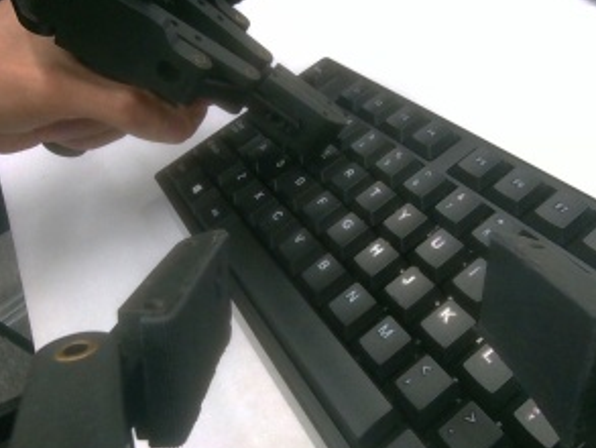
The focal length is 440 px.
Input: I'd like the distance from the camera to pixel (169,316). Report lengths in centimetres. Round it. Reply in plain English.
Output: The estimated depth of pixel (169,316) from the camera is 7 cm.
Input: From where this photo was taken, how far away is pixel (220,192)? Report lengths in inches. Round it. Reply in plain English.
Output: Along the camera's viewing axis, pixel (220,192) is 9 in out.
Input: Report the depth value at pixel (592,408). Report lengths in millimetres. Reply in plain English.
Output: From the viewpoint of this photo, pixel (592,408) is 67 mm away.
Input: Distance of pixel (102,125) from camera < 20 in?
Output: yes
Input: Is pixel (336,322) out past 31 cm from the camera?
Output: no
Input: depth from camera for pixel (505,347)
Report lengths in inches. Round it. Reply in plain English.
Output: The estimated depth of pixel (505,347) from the camera is 4 in.
